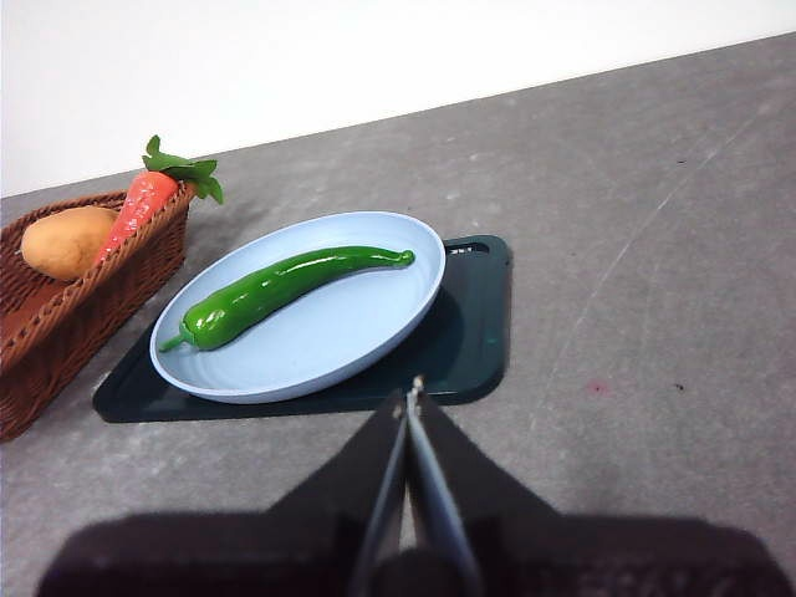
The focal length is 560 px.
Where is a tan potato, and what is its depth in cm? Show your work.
Location: (62, 243)
Edge pixels: (46, 274), (79, 208)
Size in the image = sqrt((79 - 46)^2 + (274 - 208)^2) = 74 px
Physical size: about 6.2 cm
Distance = focal length * physical size / size in the image = 560 * 6.2 / 74 = 46.9 cm
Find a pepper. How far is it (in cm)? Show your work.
Location: (219, 317)
Edge pixels: (174, 336), (379, 247)
Size in the image = sqrt((379 - 174)^2 + (336 - 247)^2) = 223 px
Physical size: about 14.8 cm
Distance = focal length * physical size / size in the image = 560 * 14.8 / 223 = 37.2 cm
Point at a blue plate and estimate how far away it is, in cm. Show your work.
Location: (330, 335)
Edge pixels: (156, 367), (444, 252)
Size in the image = sqrt((444 - 156)^2 + (367 - 252)^2) = 310 px
Physical size: about 18.7 cm
Distance = focal length * physical size / size in the image = 560 * 18.7 / 310 = 33.8 cm
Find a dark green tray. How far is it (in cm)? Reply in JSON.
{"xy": [457, 347], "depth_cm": 32.1}
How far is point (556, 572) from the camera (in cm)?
5.3
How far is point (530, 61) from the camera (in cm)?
66.5
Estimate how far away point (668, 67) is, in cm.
61.3
